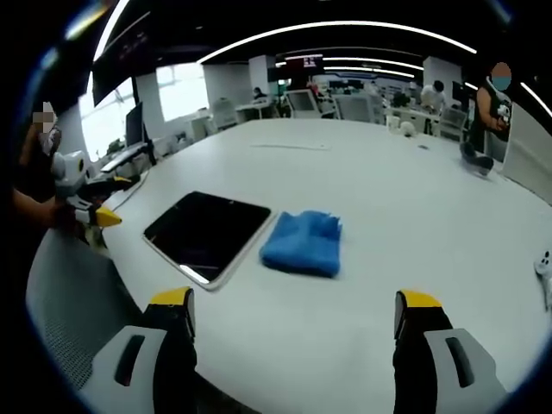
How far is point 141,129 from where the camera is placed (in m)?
0.627

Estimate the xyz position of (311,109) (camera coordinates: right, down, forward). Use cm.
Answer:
(30.8, -123.6, 194.9)

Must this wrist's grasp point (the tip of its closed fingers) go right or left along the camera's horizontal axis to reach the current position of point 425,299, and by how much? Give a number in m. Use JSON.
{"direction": "right", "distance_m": 0.071}

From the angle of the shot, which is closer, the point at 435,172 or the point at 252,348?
the point at 252,348

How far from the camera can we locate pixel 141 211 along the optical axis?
35.5 centimetres

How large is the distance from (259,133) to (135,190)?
61.3 cm

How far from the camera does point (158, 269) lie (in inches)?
8.44

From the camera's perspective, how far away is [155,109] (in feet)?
10.902

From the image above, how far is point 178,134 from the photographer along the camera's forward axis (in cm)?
413.1

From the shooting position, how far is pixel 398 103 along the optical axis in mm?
2239

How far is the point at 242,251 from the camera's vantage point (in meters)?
0.231

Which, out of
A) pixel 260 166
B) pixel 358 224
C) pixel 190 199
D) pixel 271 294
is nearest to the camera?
pixel 271 294

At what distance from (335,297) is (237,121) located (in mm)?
3710

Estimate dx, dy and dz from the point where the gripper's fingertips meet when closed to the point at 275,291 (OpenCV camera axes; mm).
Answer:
(-23, 32, 58)

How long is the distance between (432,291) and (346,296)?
0.113 metres

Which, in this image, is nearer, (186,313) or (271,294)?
(186,313)

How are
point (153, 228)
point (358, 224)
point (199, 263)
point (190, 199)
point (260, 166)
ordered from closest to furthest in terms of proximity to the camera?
point (199, 263), point (358, 224), point (153, 228), point (190, 199), point (260, 166)

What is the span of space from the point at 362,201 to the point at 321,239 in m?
0.132

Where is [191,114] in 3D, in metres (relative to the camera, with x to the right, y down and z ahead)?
(-2.782, -2.871, 4.271)

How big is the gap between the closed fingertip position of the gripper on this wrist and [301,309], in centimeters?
5.9

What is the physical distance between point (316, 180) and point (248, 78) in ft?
23.748

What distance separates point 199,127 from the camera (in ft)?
12.727

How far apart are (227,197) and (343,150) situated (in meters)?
0.376

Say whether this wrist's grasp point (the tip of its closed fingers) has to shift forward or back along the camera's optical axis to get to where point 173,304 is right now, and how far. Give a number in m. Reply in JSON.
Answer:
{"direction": "back", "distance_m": 0.051}

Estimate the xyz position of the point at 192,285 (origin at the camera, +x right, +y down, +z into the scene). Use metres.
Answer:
(-0.119, 0.093, 0.196)

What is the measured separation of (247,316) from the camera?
0.162 m

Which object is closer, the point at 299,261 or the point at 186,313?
the point at 186,313
